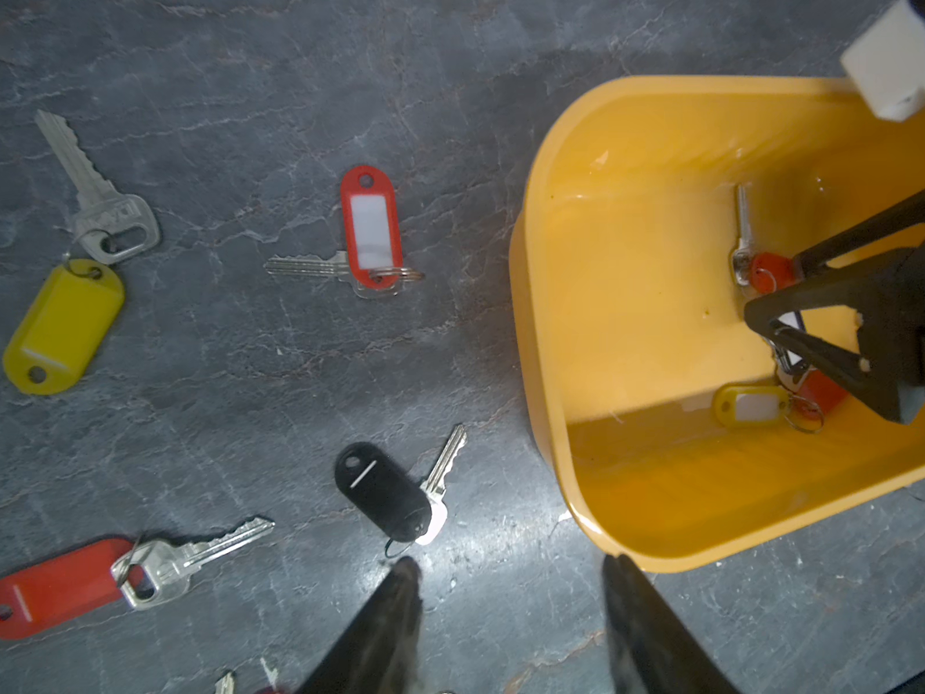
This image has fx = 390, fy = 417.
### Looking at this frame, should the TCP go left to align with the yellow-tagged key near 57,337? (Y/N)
Y

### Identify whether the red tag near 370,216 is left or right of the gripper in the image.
left

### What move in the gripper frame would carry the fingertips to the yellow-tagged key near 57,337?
Move the gripper 16.3 cm to the left, 3.0 cm up and 6.4 cm forward.

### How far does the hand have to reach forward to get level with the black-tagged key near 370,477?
6.7 cm more.

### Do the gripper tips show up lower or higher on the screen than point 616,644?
In the picture, the gripper tips appear higher than point 616,644.

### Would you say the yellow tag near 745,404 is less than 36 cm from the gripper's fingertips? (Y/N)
Y

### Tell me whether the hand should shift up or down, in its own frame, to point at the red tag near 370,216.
In the tool frame, pointing straight at the red tag near 370,216 requires the gripper to move up.

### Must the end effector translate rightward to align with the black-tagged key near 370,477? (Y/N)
N

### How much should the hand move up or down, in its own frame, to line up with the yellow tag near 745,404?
In the tool frame, the vertical correction needed to align with the yellow tag near 745,404 is 3.7 cm down.

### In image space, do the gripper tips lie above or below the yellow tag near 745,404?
The gripper tips appear below the yellow tag near 745,404 in the shot.

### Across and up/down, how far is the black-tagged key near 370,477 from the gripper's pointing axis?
In the end effector's frame, pointing the fingers straight at the black-tagged key near 370,477 calls for a shift of 6.2 cm to the left and 3.5 cm down.

